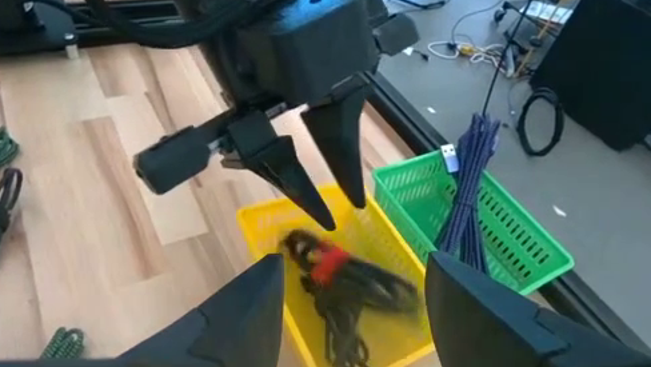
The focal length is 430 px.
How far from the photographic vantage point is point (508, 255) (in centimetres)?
40.4

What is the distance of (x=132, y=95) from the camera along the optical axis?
0.473 m

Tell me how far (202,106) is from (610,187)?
2.023m

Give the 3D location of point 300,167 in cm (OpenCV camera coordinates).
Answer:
(-1.4, -0.9, 25.3)

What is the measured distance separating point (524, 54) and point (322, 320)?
2617 mm

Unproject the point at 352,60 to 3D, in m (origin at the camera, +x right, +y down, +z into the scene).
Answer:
(0.012, -0.056, 0.198)

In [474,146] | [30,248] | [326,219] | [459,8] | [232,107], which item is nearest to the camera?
[232,107]

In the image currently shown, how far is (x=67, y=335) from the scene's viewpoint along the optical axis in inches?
11.04

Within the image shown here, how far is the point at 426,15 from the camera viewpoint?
2793 millimetres

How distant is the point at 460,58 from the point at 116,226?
8.060 ft

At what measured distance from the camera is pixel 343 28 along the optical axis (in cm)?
18.9

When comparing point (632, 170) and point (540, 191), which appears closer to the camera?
point (540, 191)

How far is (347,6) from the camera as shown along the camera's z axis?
0.608ft

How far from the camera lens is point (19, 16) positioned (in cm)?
46.0

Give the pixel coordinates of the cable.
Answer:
[335, 280]

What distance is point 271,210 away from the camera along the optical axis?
0.339 meters

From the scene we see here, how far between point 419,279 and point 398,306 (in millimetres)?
29

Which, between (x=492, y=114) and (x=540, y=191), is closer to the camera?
(x=540, y=191)
